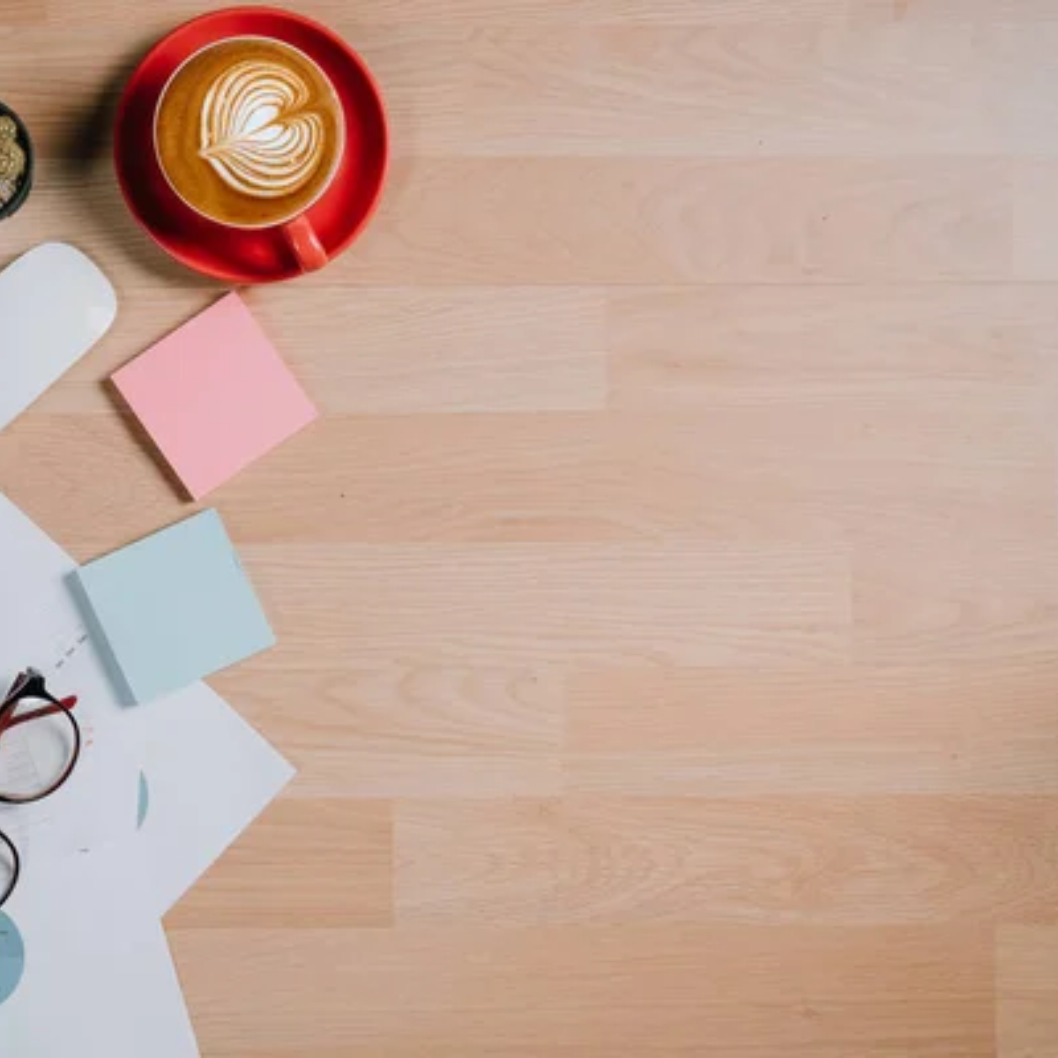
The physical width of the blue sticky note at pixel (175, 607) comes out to 3 inches.
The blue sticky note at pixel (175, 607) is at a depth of 45 inches.
